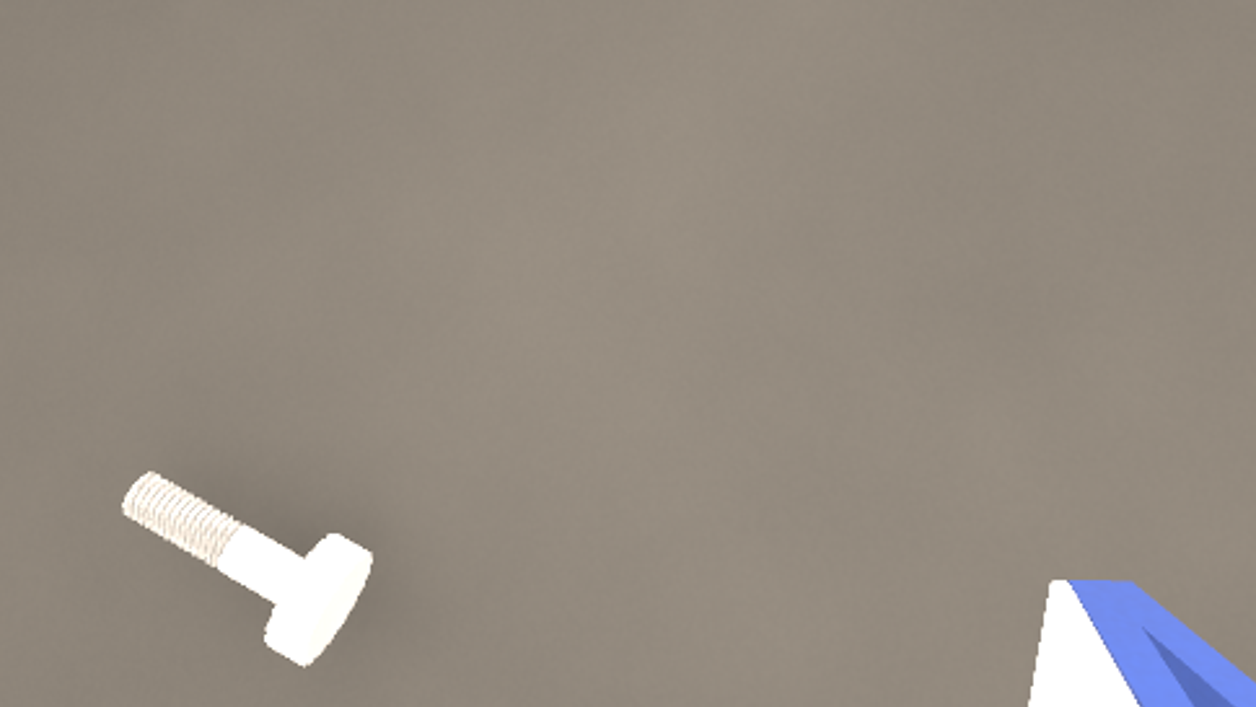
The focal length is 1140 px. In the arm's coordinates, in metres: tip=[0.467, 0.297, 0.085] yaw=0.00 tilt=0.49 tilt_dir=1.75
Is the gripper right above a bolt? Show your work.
Bolt: pixel (262, 565)
Where the gripper would land: (576, 549)
Offset right in the picture ~ -0.036 m
Offset up in the picture ~ -0.002 m
Picture right, in the arm's axes = (cos(yaw), sin(yaw)) = (cos(0.00), sin(0.00)) = (1.000, 0.000)
Picture up, in the arm's axes = (-sin(yaw), cos(yaw)) = (0.000, 1.000)
Move = offset right * picture right + offset up * picture up = -0.036 * (1.000, 0.000) + (-0.002) * (0.000, 1.000) = (-0.036, -0.002) m
Target = tip + move = (0.467, 0.297) + (-0.036, -0.002) = (0.431, 0.295) m
Length of the move = sqrt((-0.036)**2 + (-0.002)**2) = 0.036 m
Lined up (within 0.02 m)? 0.036 >= 0.02, so no
